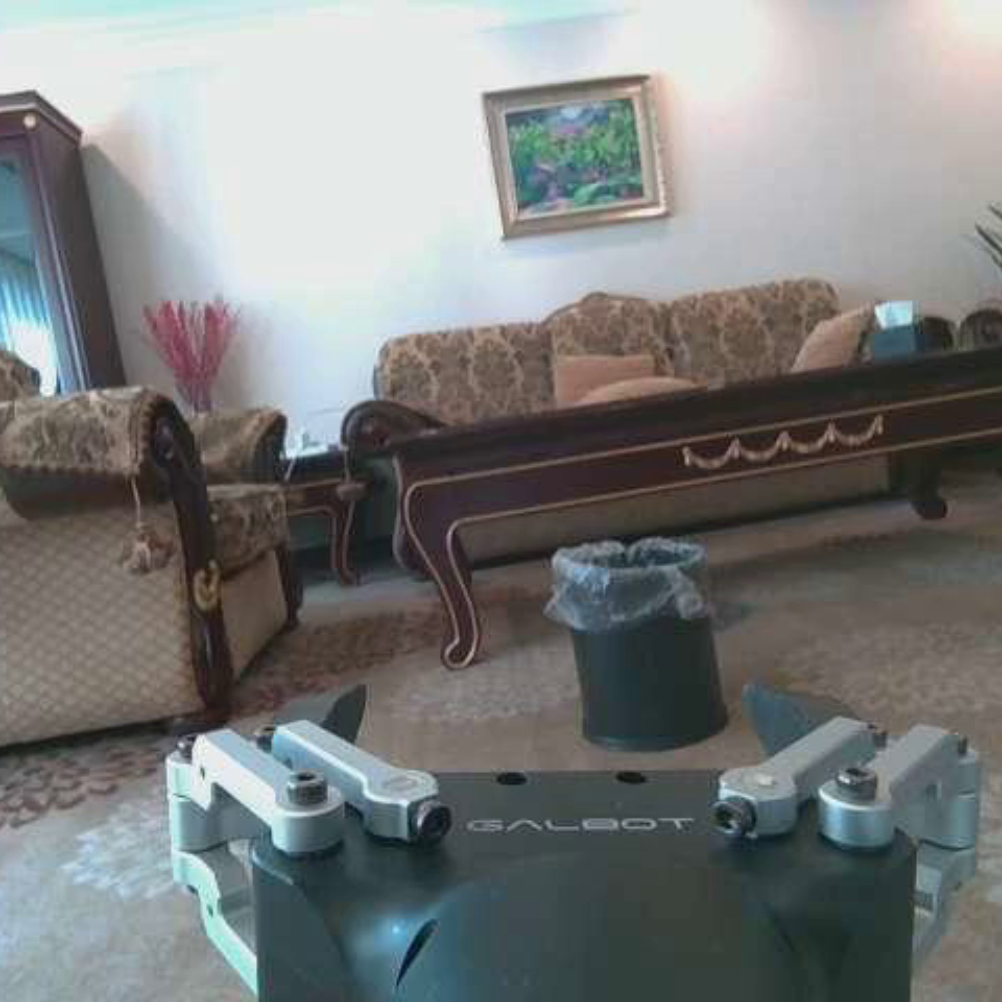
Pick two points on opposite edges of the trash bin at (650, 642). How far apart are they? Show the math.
Real size ≈ 20.3 cm
Edge pixels: (574, 653), (713, 634)
Size in the image = √((713 - 574)² + (653 - 634)²) = 140 px
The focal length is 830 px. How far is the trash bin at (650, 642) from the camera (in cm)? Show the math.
Depth = focal length · real size / size in the image = 830 · 20.3 / 140 = 120.3 cm
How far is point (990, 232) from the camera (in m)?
3.81
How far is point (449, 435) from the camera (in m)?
1.62
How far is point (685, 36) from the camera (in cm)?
376.2
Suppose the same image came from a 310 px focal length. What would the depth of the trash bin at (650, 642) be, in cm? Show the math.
Depth = focal length · real size / size in the image = 310 · 20.3 / 140 = 45.0 cm
